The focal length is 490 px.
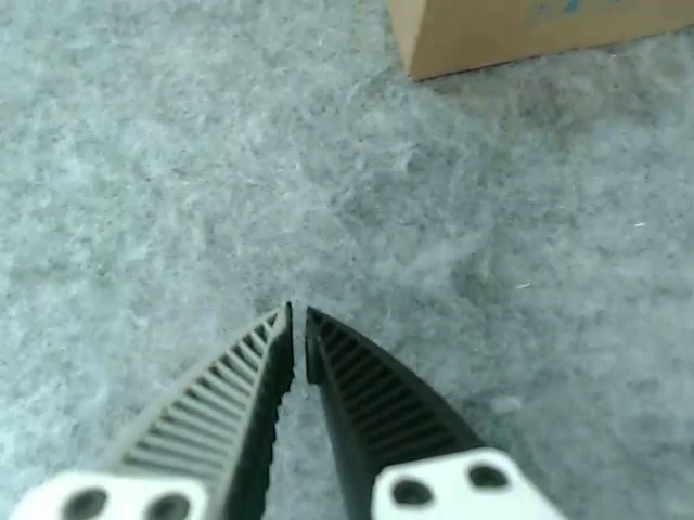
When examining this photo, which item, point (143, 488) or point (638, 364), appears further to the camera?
point (638, 364)

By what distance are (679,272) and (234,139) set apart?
0.488 feet

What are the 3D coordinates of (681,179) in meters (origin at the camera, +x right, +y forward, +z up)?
(0.109, 0.160, 0.028)

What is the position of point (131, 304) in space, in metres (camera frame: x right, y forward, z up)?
(-0.068, 0.155, -0.013)

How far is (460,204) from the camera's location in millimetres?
159

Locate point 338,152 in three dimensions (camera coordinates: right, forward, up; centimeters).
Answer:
(-0.3, 16.3, 3.7)

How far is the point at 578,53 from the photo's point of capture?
169 millimetres

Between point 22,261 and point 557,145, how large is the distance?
0.179 metres

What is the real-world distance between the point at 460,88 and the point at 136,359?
137mm

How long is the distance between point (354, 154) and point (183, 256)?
6.5 centimetres

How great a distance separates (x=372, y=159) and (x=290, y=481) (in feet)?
0.334

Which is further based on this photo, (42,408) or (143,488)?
(42,408)

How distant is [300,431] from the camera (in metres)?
0.140

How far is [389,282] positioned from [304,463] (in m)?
0.059

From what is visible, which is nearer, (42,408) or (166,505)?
(166,505)

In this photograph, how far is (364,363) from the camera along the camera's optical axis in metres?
0.110

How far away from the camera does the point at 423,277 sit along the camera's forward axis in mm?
154

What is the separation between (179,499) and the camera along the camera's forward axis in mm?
73

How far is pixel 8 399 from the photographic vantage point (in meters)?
0.150

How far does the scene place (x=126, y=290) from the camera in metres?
0.156

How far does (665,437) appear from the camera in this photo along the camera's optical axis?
5.63 inches
